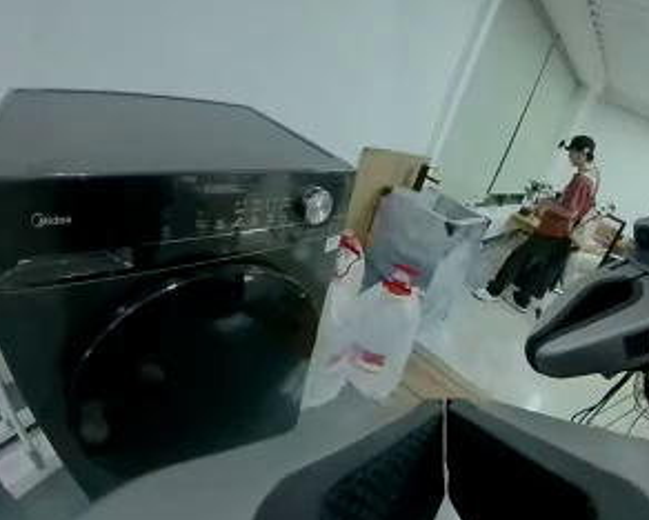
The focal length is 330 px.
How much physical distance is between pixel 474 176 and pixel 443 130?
4.033ft

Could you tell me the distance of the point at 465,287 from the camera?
2726 millimetres

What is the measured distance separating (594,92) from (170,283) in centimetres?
569.9

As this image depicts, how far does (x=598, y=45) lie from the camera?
8.625ft

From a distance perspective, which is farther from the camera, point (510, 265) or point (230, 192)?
point (510, 265)

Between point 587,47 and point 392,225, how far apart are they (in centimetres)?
356.0

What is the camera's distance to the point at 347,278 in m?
1.027

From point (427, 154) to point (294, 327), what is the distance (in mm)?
1671

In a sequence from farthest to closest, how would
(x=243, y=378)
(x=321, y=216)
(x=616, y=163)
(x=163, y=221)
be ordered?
(x=616, y=163), (x=243, y=378), (x=321, y=216), (x=163, y=221)

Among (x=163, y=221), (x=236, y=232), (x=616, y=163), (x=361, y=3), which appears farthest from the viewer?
(x=616, y=163)

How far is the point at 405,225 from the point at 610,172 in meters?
4.285

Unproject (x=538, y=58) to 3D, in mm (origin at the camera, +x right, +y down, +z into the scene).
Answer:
(1988, -2055, 2521)

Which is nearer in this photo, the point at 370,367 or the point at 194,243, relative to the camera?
the point at 194,243

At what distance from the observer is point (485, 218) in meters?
1.785

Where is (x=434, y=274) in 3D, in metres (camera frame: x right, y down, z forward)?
(0.567, 0.080, 1.696)

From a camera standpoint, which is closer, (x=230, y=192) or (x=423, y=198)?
(x=230, y=192)

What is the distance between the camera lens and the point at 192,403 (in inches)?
27.19

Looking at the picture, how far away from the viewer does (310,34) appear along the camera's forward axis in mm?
1168

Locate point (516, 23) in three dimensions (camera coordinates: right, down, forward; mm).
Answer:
(1402, -1949, 2019)

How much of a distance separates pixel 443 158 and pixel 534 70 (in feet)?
5.193

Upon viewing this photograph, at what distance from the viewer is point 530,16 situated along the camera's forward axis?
2.066 meters

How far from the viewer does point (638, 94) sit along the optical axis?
120.52 inches

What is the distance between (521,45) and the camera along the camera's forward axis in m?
2.224
